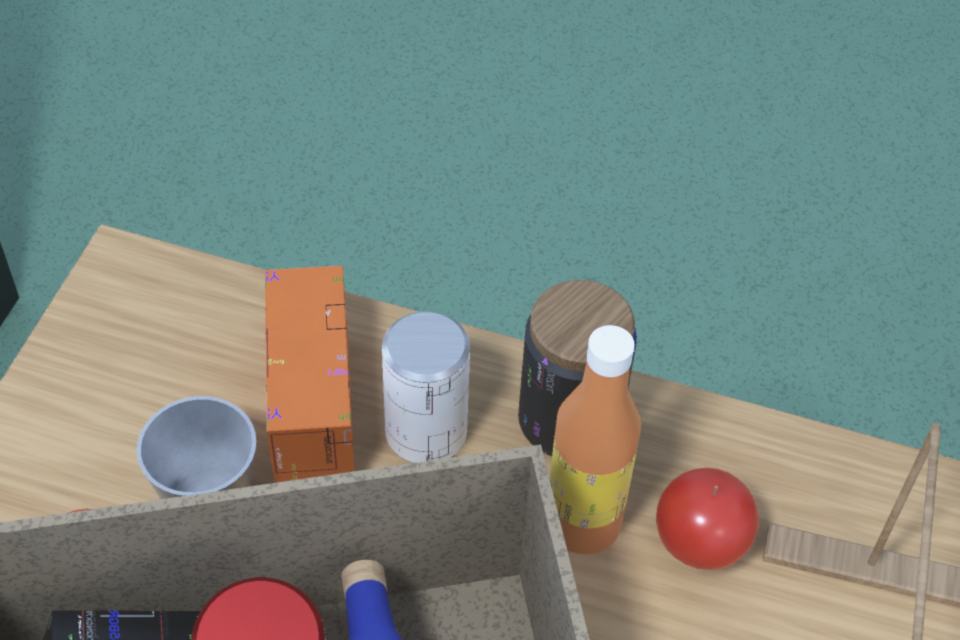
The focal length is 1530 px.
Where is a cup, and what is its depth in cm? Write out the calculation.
Location: (197, 447)
Edges: (137, 453), (255, 436)
Span in the image = √((255 − 137)² + (453 − 436)²) = 119 px
Real span ≈ 8.7 cm
Depth = focal length × real span / span in the image = 1530 × 8.7 / 119 = 111.9 cm
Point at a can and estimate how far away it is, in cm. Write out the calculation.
Location: (426, 386)
Edges: (383, 387), (468, 387)
Span in the image = 468 − 383 = 85 px
Real span ≈ 6.4 cm
Depth = focal length × real span / span in the image = 1530 × 6.4 / 85 = 115.2 cm
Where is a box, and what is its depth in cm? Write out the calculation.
Location: (307, 373)
Edges: (266, 376), (349, 372)
Span in the image = √((349 − 266)² + (376 − 372)²) = 83 px
Real span ≈ 6.3 cm
Depth = focal length × real span / span in the image = 1530 × 6.3 / 83 = 116.1 cm
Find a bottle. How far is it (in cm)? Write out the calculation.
Location: (596, 446)
Edges: (555, 434), (637, 445)
Span in the image = √((637 − 555)² + (445 − 434)²) = 83 px
Real span ≈ 5.7 cm
Depth = focal length × real span / span in the image = 1530 × 5.7 / 83 = 105.1 cm
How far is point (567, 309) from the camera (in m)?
1.148
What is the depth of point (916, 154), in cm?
258.1
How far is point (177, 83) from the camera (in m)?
2.636
